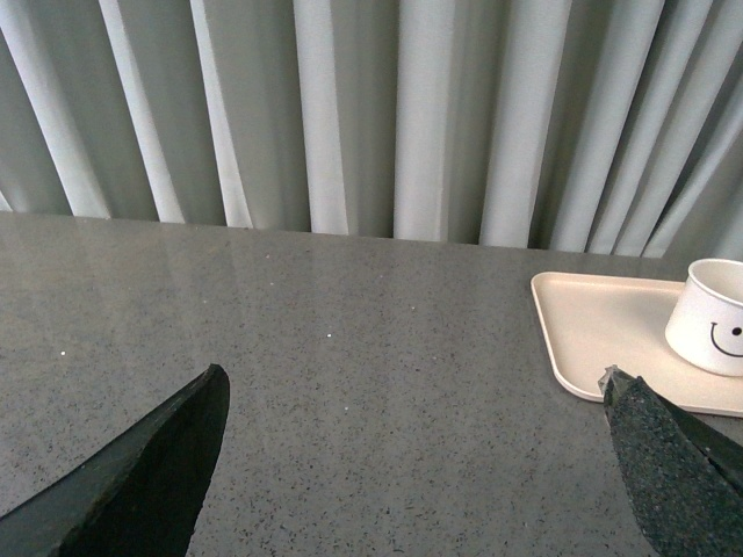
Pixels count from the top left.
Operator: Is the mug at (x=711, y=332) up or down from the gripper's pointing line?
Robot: down
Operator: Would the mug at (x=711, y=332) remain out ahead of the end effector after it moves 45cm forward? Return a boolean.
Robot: False
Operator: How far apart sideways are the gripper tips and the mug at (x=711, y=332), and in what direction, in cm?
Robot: right by 30.3
